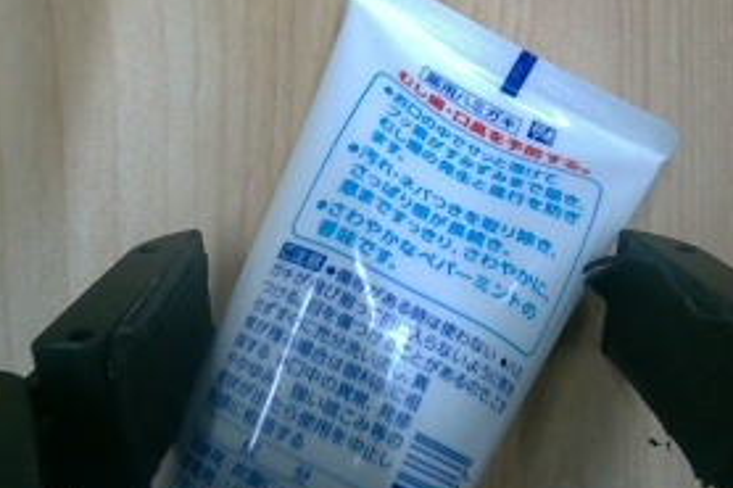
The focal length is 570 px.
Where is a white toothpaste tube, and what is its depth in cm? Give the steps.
Position in the image: (475, 164)
Endpoints: (241, 279), (523, 397)
Size in the image = sqrt((523 - 241)**2 + (397 - 279)**2) = 306 px
Physical size ~ 4.5 cm
Depth = focal length * physical size / size in the image = 570 * 4.5 / 306 = 8.4 cm
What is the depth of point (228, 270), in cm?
10.5
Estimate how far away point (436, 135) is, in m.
0.094
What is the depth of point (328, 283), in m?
0.080
